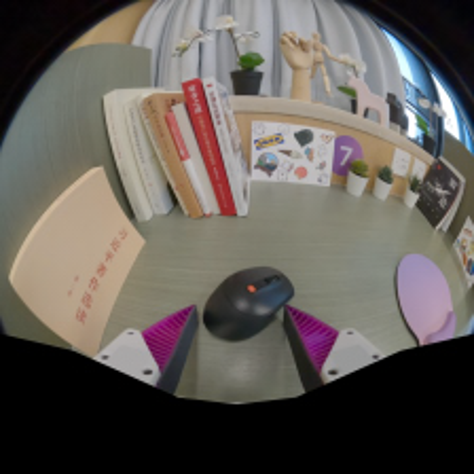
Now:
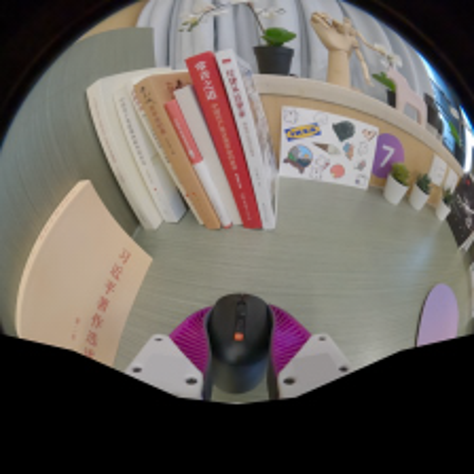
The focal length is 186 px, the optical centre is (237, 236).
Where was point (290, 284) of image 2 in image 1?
[262, 252]
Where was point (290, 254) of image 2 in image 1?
[261, 232]
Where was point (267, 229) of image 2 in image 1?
[241, 216]
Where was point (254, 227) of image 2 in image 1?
[230, 214]
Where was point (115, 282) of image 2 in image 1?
[113, 253]
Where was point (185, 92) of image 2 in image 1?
[179, 107]
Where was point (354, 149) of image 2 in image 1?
[314, 152]
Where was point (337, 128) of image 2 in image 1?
[298, 135]
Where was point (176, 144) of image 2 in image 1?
[171, 145]
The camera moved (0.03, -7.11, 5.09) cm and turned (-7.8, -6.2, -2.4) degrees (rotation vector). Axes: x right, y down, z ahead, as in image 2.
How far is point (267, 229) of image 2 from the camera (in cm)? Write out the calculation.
Same point in image 1: (241, 216)
Lens distortion: small
Without the rotation = (241, 216) rotated by (7.8, 6.2, 2.4) degrees = (263, 190)
Shift in y = 190 - 229 = -39 px
Pixels from centre = 190 - 236 = -46 px
Depth = (focal length × move down - pixels from centre × move ahead) / shift = (186 × (-7.11) - (-46) × 5.09) / (-39) = (-1322.46 - (-234.14)) / (-39) = -1088.32 / (-39) = 27.9 cm
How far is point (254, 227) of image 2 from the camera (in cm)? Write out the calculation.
Same point in image 1: (230, 214)
Lens distortion: small
Without the rotation = (230, 214) rotated by (7.8, 6.2, 2.4) degrees = (252, 188)
Shift in y = 188 - 227 = -39 px
Pixels from centre = 188 - 236 = -48 px
Depth = (focal length × move down - pixels from centre × move ahead) / shift = (186 × (-7.11) - (-48) × 5.09) / (-39) = (-1322.46 - (-244.32)) / (-39) = -1078.14 / (-39) = 27.6 cm
